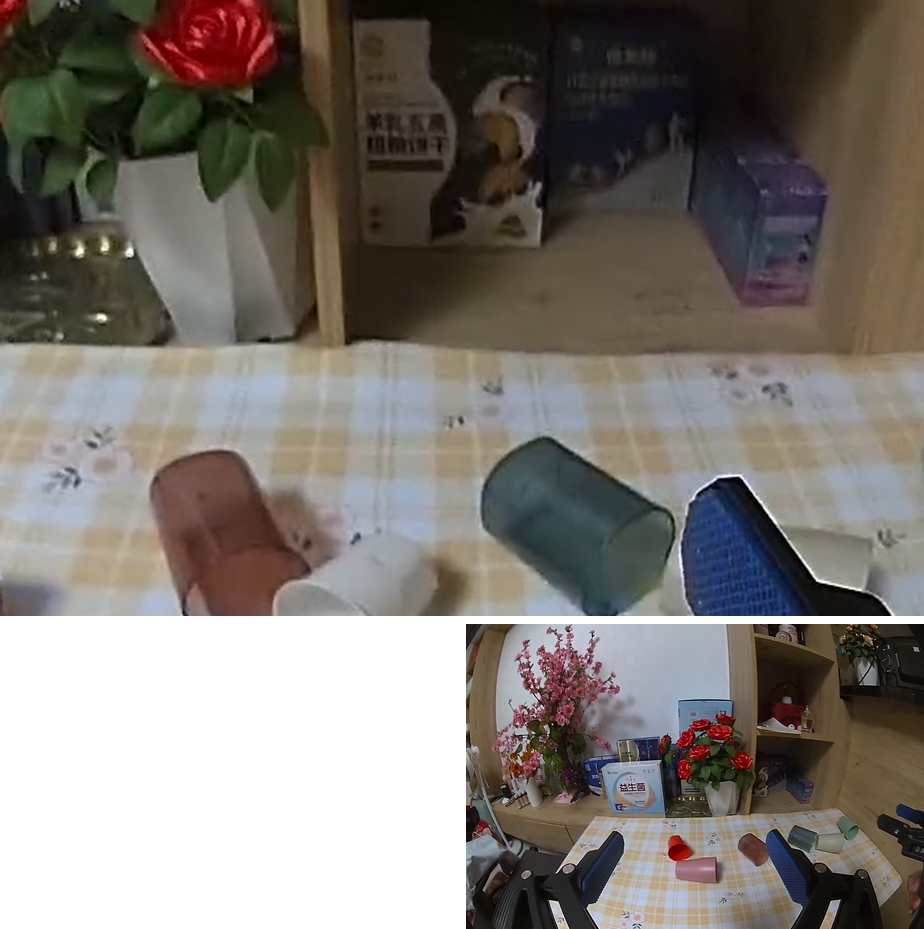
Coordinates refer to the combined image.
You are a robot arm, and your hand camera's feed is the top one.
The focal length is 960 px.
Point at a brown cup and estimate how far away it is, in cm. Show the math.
Location: (223, 544)
Endpoints: (167, 563), (293, 528)
Size in the image = √((293 − 167)² + (563 − 528)²) = 131 px
Real size ≈ 6.6 cm
Depth = focal length × real size ÷ size in the image = 960 × 6.6 ÷ 131 = 48.4 cm
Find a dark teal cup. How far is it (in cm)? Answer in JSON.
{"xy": [576, 525], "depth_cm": 46.5}
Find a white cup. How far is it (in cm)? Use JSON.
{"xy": [360, 610], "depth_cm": 42.4}
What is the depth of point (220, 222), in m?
0.685
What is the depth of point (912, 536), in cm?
49.7
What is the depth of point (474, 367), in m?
0.694
